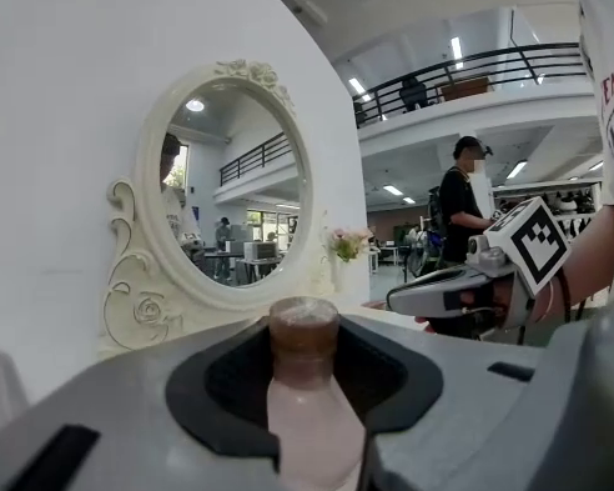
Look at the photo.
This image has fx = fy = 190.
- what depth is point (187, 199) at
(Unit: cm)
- Point (187, 199) has a depth from the camera of 36 cm.
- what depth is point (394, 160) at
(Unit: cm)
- Point (394, 160) has a depth from the camera of 327 cm.
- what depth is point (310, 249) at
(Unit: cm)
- Point (310, 249) has a depth from the camera of 63 cm.
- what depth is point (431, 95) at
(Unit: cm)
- Point (431, 95) has a depth from the camera of 239 cm.
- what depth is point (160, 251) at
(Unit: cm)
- Point (160, 251) has a depth from the camera of 29 cm.
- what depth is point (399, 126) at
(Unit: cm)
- Point (399, 126) has a depth from the camera of 243 cm.
